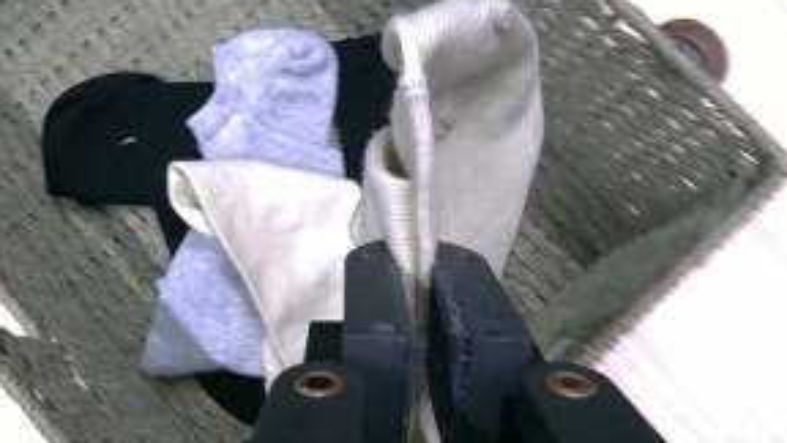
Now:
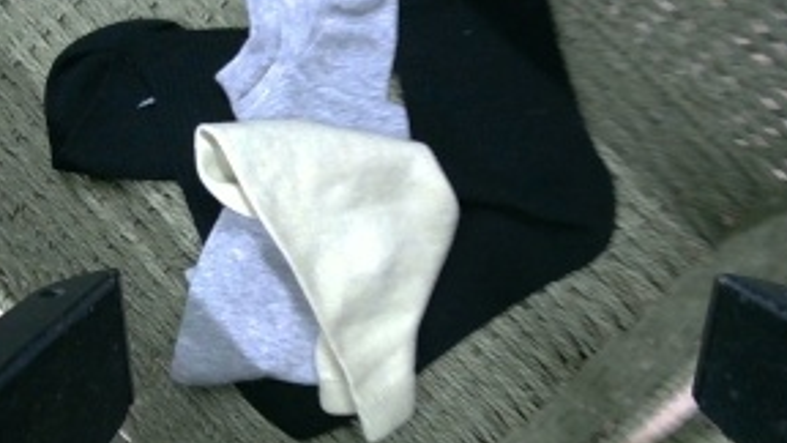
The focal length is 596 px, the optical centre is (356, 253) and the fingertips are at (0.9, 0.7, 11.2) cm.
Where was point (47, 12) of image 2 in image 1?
[46, 62]
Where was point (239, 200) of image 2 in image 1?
[202, 223]
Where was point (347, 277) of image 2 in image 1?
[289, 286]
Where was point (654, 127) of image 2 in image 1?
[542, 172]
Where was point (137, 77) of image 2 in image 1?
[122, 120]
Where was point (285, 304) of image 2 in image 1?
[238, 309]
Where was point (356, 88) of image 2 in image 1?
[302, 134]
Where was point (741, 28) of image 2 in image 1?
[590, 101]
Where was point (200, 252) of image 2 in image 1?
[169, 266]
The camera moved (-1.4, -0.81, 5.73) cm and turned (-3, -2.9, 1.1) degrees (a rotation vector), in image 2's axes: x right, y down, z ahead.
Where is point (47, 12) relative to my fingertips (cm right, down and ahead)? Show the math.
Same point in image 1: (46, 62)
Lens distortion: small
Without the rotation = (46, 62) rotated by (3, 2.9, -1.1) degrees = (74, 38)
Disparity in x = 74 - 47 = 27 px
Pixels from centre = 74 - 356 = -282 px
Depth = (focal length · move right - pixels from centre · move ahead) / disparity = (596 · (-1.4) - (-282) · 5.73) / 27 = (-834.4 - (-1615.86)) / 27 = 781.46 / 27 = 28.9 cm
Right of the camera ≈ -15.1 cm
Down from the camera ≈ -11.8 cm
Offset = (right, down, depth) - fingertips = (-15.1, -11.8, 28.9) - (0.9, 0.7, 11.2) = (-16.0, -12.5, 17.7) cm
If I closed now, would that point be between the fingertips? no
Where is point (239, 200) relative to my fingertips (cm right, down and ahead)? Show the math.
Same point in image 1: (202, 223)
Lens distortion: small
Without the rotation = (202, 223) rotated by (3, 2.9, -1.1) degrees = (232, 195)
Disparity in x = 232 - 239 = -7 px, too small to triangulate
Depth by eye ≈ 22.3 cm
Right of the camera = (x - centre x) · depth / focal length = (239 - 356) · 22.3 / 596 = -4.4 cm
Down from the camera = (y - centre y) · depth / focal length = (200 - 253) · 22.3 / 596 = -2.0 cm
Offset = (right, down, depth) - fingertips = (-4.4, -2.0, 22.3) - (0.9, 0.7, 11.2) = (-5.3, -2.7, 11.1) cm
If I closed now, would that point be between the fingertips? no
